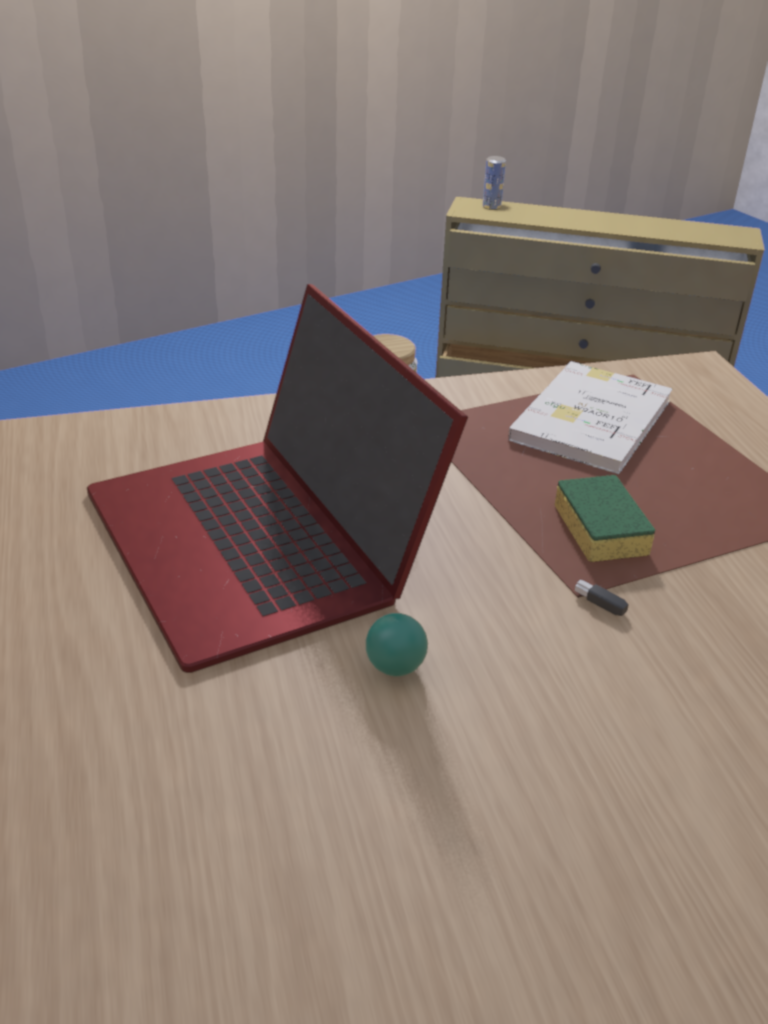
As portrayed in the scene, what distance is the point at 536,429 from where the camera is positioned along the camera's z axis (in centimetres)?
125.3

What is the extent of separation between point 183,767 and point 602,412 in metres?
0.720

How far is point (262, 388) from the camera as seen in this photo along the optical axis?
3.221m

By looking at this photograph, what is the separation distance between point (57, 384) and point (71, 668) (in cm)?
245.8

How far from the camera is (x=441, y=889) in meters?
0.748

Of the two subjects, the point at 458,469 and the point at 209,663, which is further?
the point at 458,469

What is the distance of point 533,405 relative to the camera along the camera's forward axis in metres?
1.302

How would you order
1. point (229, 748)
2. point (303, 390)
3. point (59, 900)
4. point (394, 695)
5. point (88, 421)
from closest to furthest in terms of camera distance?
1. point (59, 900)
2. point (229, 748)
3. point (394, 695)
4. point (303, 390)
5. point (88, 421)

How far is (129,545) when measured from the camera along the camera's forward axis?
105.1cm

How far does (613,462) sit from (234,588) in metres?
0.486

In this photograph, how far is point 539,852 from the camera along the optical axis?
0.777m

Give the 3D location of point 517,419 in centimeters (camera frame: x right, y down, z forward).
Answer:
(16.7, -11.6, 127.4)

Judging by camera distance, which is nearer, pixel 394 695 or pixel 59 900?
pixel 59 900

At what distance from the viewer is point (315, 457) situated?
112.3 centimetres

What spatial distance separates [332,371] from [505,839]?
1.737 ft

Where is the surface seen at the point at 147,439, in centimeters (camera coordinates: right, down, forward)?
(-28.8, -8.8, 124.4)

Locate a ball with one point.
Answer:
[396, 644]

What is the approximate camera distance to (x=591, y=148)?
4.124 metres

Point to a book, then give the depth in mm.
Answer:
(591, 416), 1284 mm
